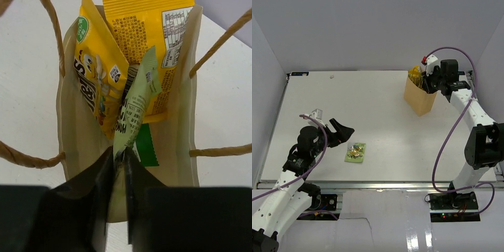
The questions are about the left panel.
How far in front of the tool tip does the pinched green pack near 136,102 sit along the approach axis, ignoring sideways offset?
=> 10 millimeters.
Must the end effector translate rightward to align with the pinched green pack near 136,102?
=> Yep.
